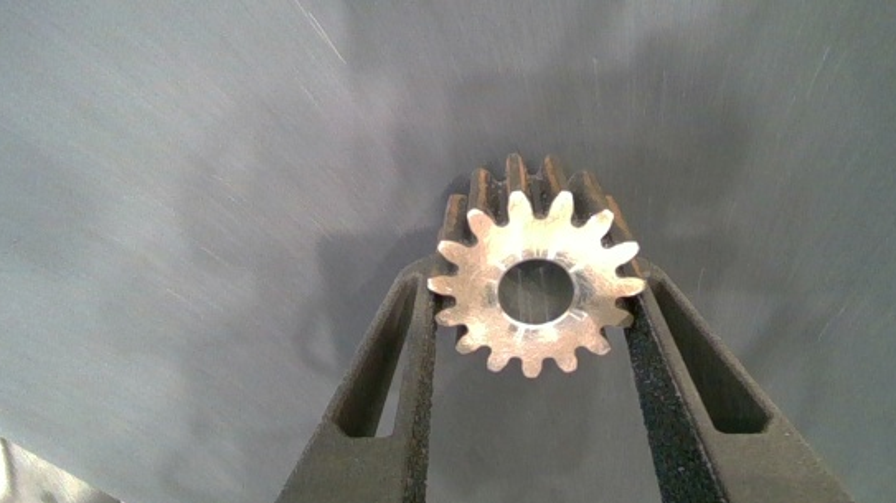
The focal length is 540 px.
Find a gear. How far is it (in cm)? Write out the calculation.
Position in the image: (545, 241)
Edge pixels: (442, 240), (625, 324)
Span in the image = √((625 - 442)² + (324 - 240)²) = 201 px
True span ≈ 4.1 cm
Depth = focal length · true span / span in the image = 540 · 4.1 / 201 = 11.0 cm
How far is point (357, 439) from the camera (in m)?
0.07
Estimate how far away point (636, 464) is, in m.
0.18
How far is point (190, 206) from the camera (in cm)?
14.6
